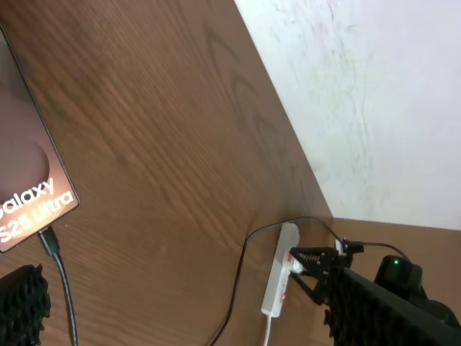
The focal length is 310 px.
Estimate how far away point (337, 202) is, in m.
1.02
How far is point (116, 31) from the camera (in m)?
0.33
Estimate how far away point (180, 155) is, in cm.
42.1
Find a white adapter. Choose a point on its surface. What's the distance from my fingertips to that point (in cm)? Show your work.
Where the fingertips would meet: pixel (189, 284), depth ≈ 9.5 cm
White adapter: pixel (289, 232), depth ≈ 70.3 cm
Forward = object depth - fingertip depth = 70.3 - 9.5 = 60.8 cm
Right of the fingertips ≈ 21.9 cm
Down from the fingertips ≈ 9.8 cm
Straight-line distance = sqrt(forward^2 + right^2 + down^2) = sqrt(60.8^2 + 21.9^2 + 9.8^2) = 65.4 cm
